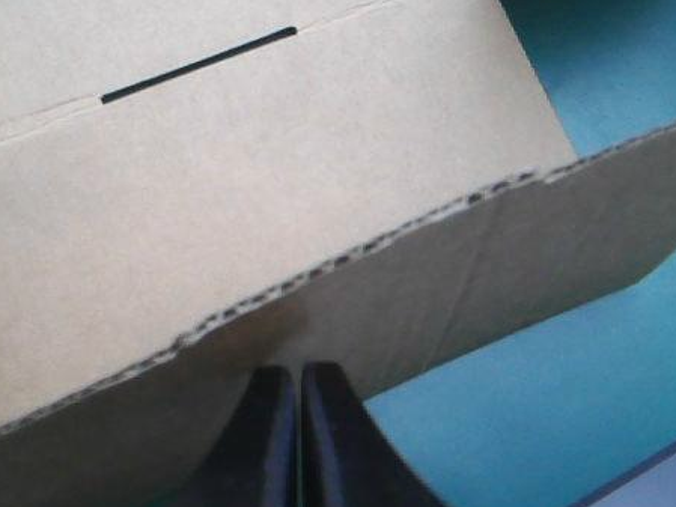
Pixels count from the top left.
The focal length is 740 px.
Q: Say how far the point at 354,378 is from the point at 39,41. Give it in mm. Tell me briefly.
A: Straight-line distance, the point at 354,378 to the point at 39,41: 131mm.
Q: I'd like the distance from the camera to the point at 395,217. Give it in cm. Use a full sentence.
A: The estimated depth of the point at 395,217 from the camera is 20.5cm.
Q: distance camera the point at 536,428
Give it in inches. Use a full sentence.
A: In camera coordinates, the point at 536,428 has a depth of 7.8in.
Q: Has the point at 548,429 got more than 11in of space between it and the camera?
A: no
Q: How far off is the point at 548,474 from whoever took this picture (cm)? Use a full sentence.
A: The estimated depth of the point at 548,474 from the camera is 19.8cm.
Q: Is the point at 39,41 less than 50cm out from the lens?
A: yes
